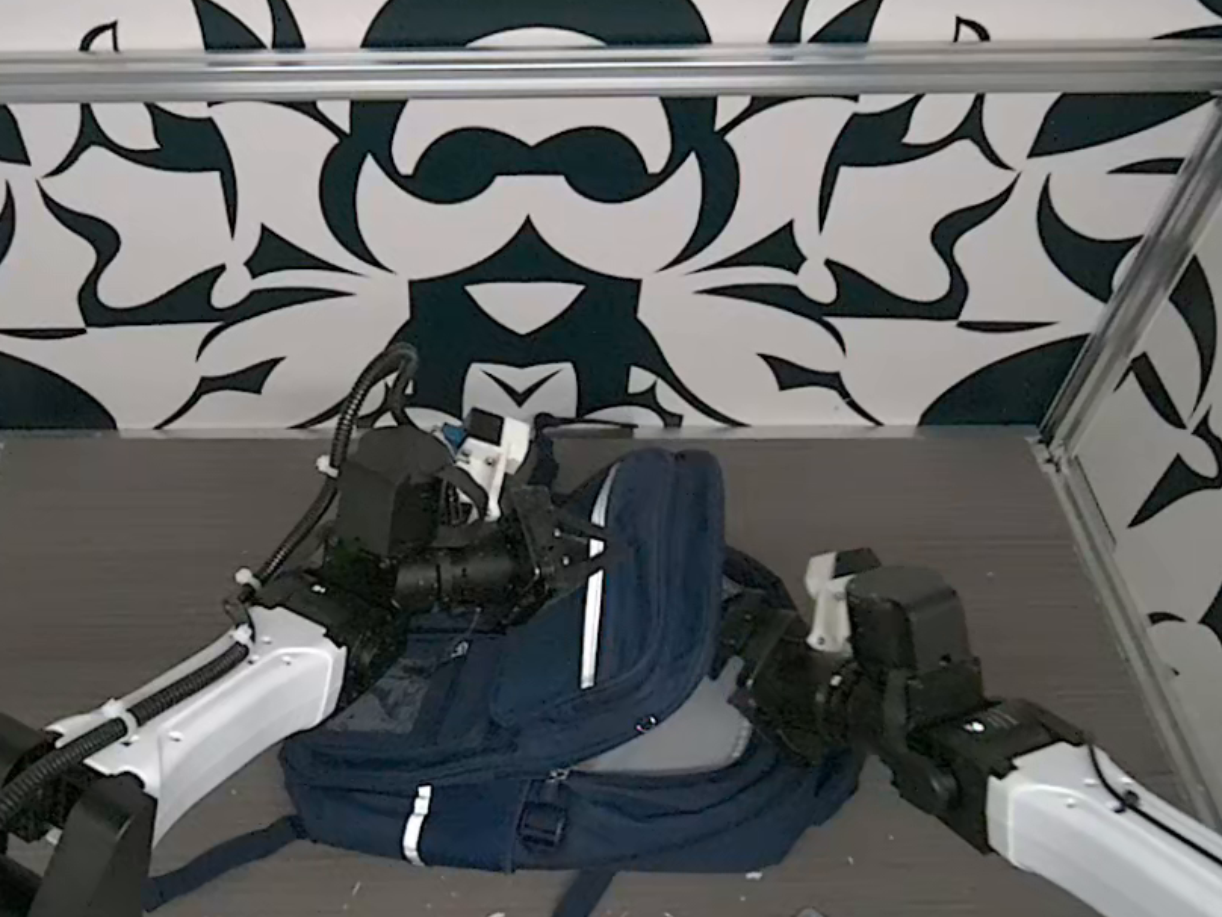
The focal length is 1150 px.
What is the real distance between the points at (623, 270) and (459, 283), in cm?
16.6
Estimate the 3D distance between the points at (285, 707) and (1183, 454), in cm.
92.7
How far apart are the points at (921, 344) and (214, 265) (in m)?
0.737
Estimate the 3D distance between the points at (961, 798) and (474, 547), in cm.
32.5
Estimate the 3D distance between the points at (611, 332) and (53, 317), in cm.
57.4
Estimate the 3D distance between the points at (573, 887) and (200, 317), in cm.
68.0
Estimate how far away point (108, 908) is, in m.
0.474
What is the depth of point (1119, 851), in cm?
54.3
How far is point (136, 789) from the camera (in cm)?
50.0
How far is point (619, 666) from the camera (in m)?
0.777
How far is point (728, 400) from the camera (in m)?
1.273
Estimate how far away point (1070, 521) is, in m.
1.213
